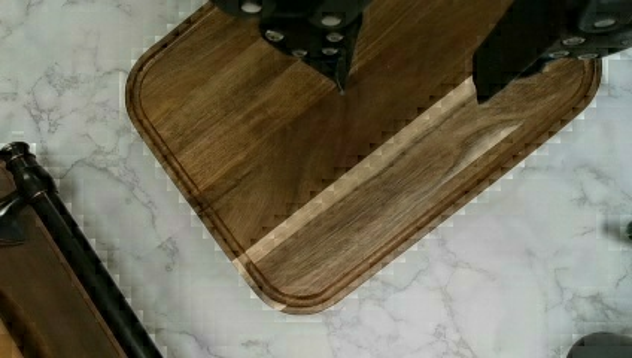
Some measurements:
What's the range from the camera to the point at x=133, y=158, in cm? Roughly is fine.
Its depth is about 47 centimeters.

At what distance from the camera does the point at x=119, y=316 appear, in cm? Roughly is fine.
It's roughly 37 centimeters from the lens.

depth from camera for the point at x=431, y=55
Give it in cm. Roughly is fine.
About 45 centimeters from the camera.

distance from camera to the point at x=125, y=190, in cm? Roughly is fine.
Somewhere near 47 centimeters.

How far is the point at x=91, y=73 from me, looking through this camera, in cm? Roughly is fine.
The camera is 48 centimeters from the point at x=91, y=73.

Between the point at x=133, y=158 and the point at x=431, y=55, how far is it, in cm? Roughly is fine.
Best guess: 32 centimeters.

What's the camera's distance to the point at x=17, y=73, in cm? Roughly is fine.
Approximately 49 centimeters.

